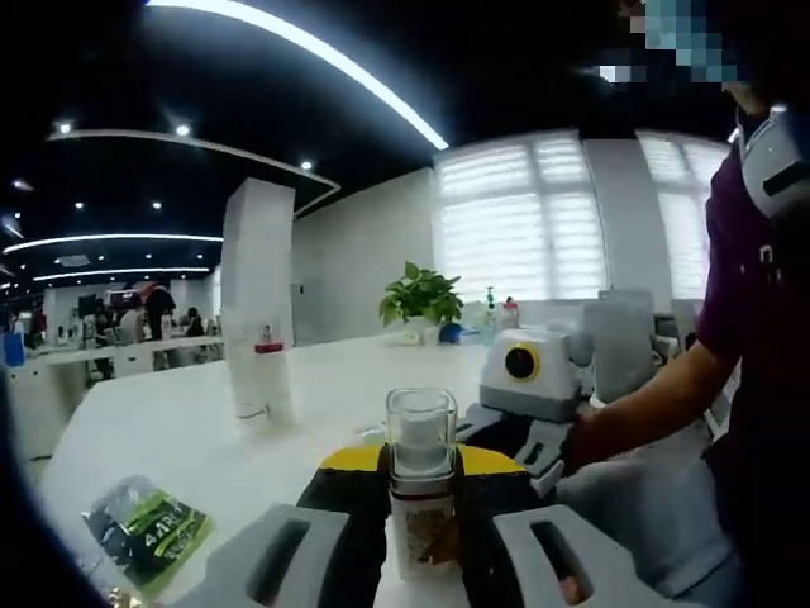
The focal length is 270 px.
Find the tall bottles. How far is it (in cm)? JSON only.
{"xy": [260, 374], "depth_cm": 32.3}
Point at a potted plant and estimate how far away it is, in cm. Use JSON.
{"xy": [425, 298], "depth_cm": 117.7}
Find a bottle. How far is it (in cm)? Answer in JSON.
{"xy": [420, 537], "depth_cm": 8.5}
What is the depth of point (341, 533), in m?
0.049
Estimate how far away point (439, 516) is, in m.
0.086
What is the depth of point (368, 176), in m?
3.111
